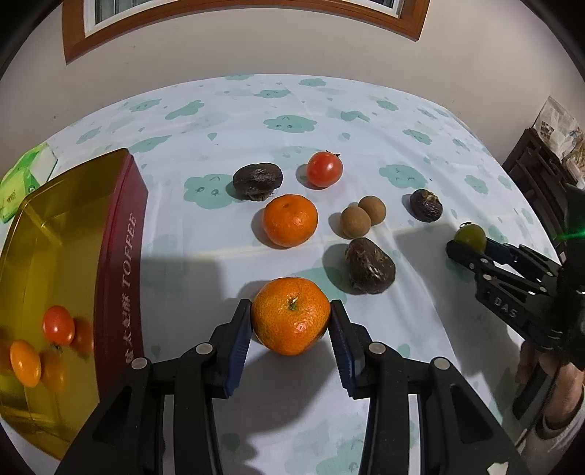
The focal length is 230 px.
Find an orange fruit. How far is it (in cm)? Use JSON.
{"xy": [291, 309], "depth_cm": 10.0}
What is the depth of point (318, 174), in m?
0.186
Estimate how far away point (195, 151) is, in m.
0.217
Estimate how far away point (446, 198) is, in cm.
22.5
